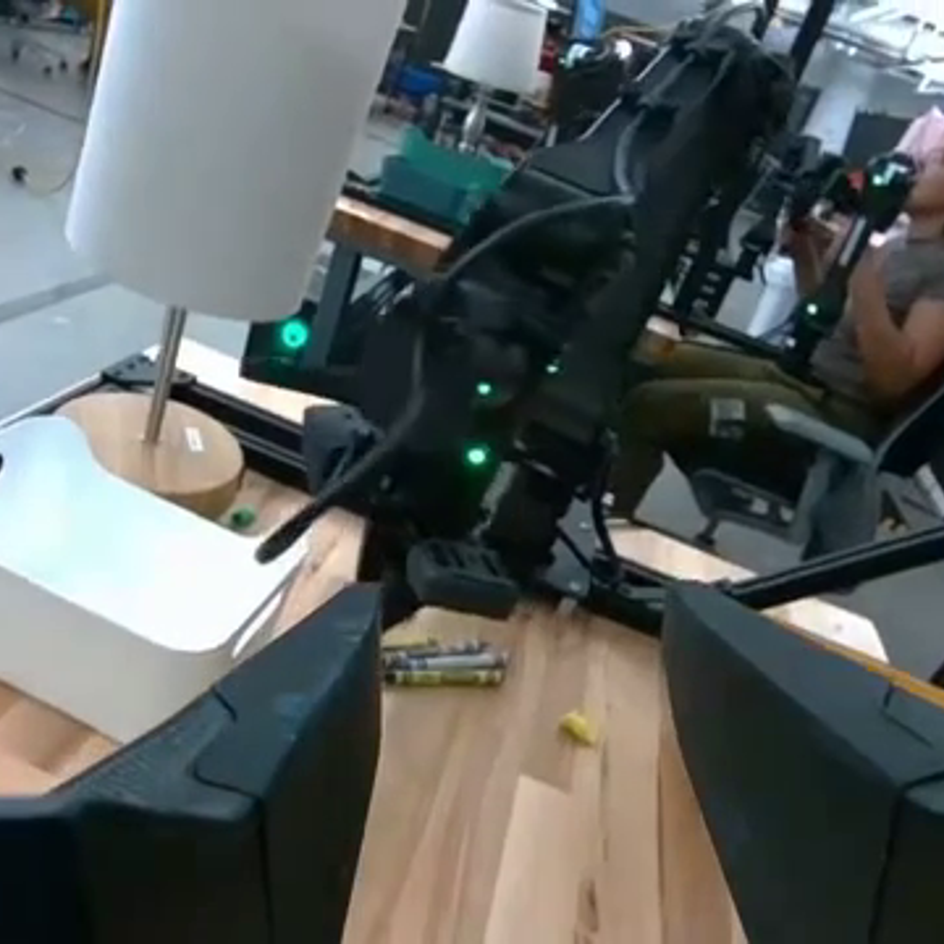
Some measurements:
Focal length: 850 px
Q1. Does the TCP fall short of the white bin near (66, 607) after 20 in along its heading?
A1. No

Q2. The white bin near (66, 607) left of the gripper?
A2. Yes

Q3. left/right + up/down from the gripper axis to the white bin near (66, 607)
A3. Left 7.7 in and down 5.5 in

